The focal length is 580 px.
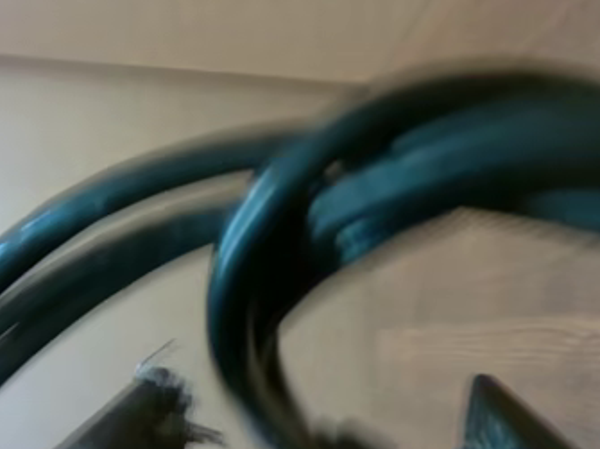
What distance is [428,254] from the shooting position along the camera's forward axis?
2.179 ft

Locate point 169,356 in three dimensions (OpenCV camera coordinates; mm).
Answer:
(-180, 183, 833)

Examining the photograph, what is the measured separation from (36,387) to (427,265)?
0.54m

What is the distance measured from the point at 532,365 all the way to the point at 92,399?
59.4 cm

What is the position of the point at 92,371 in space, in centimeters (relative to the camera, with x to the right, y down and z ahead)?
(-27.9, 19.7, 81.4)

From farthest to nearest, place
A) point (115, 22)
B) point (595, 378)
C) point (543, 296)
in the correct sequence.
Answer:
1. point (115, 22)
2. point (543, 296)
3. point (595, 378)

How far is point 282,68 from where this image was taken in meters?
0.81

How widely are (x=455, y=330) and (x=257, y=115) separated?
1.556ft

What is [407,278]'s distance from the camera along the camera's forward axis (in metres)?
0.73

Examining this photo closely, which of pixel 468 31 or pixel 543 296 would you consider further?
pixel 468 31

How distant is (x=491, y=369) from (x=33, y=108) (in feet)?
2.34

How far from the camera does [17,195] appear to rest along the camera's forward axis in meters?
0.83

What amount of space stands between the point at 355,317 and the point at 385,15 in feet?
1.47

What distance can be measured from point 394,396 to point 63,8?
640 millimetres

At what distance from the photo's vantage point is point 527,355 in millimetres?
460

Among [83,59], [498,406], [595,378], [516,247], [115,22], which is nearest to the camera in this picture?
[498,406]

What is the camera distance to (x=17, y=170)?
0.84m

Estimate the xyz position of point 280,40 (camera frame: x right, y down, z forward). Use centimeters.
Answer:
(-2.5, -23.8, 74.0)

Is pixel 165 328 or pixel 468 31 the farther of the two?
pixel 165 328

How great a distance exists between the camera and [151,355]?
0.83m

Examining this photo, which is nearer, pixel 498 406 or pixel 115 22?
pixel 498 406

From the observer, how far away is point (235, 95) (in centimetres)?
89.9

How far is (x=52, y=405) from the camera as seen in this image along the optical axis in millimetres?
798
